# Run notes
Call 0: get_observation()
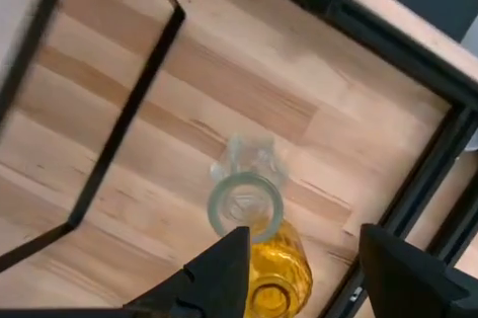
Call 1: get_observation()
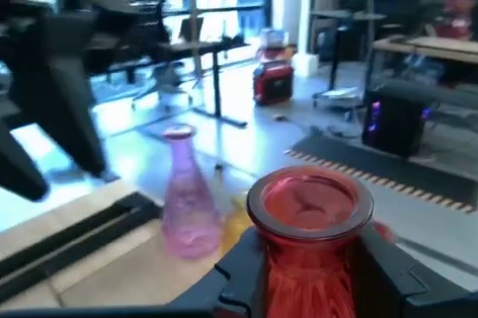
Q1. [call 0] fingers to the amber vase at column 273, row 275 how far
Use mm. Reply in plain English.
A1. The amber vase at column 273, row 275 sits 112 mm from the gripper's fingertips.

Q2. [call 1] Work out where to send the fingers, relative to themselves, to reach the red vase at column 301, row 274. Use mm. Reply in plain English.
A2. I can touch the red vase at column 301, row 274 with my fingertips by moving 3 mm left, 0 mm down and 19 mm back.

